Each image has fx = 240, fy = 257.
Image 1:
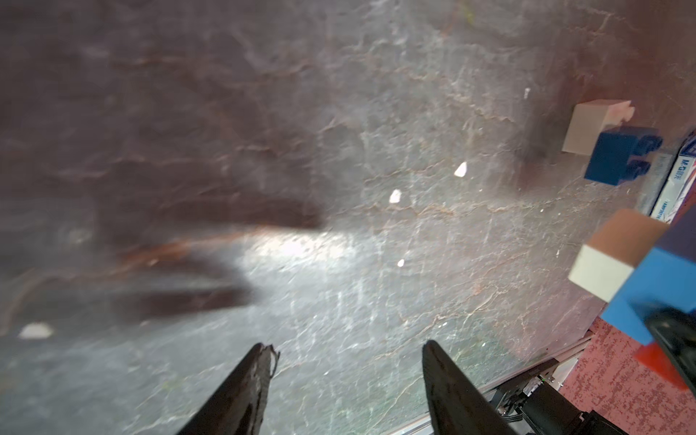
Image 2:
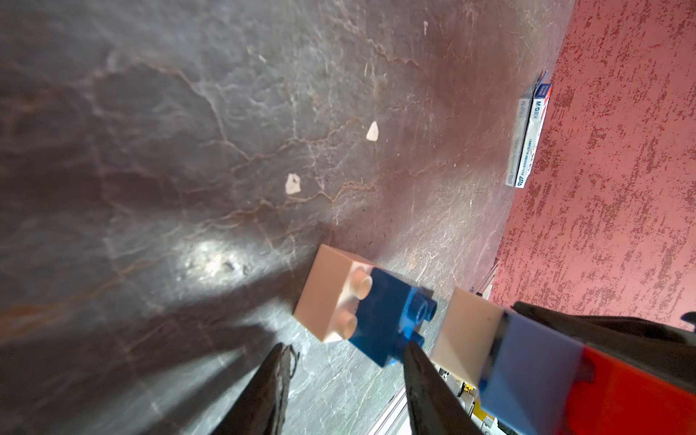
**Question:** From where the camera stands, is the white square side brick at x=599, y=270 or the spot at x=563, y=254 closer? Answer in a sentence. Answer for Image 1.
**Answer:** Between the white square side brick at x=599, y=270 and the spot at x=563, y=254, the one that comes first in depth is the white square side brick at x=599, y=270.

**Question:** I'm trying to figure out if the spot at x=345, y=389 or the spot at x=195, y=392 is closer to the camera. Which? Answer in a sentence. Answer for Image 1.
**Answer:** Looking at the spot at x=345, y=389 and the spot at x=195, y=392, the camera sits closer to the spot at x=195, y=392.

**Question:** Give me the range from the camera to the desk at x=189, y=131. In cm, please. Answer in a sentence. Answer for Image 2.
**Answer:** Looking through the camera, the desk at x=189, y=131 is about 5.9 centimetres away.

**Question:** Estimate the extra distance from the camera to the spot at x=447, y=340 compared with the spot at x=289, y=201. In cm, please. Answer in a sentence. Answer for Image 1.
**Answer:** The depth offset of the spot at x=447, y=340 relative to the spot at x=289, y=201 is 12.0 centimetres.

